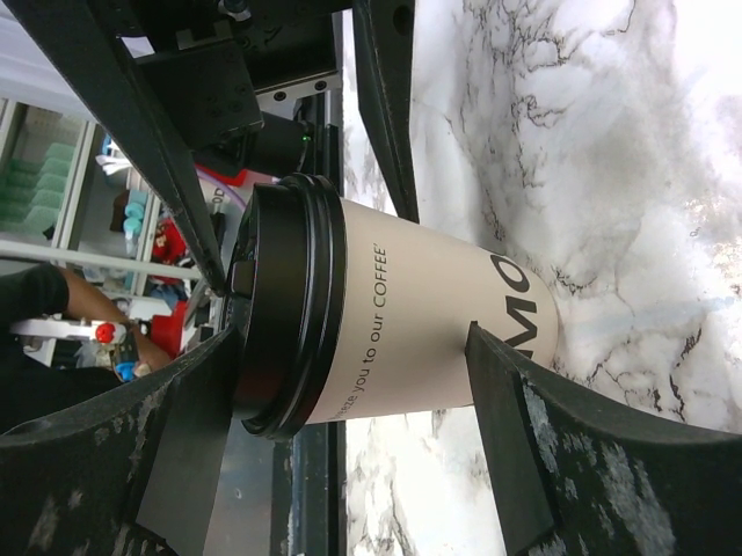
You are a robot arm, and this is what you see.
Is the gap between the fingertips and the cup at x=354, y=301 smaller than 0.04 m? Write 1 for yes and 0 for no.
1

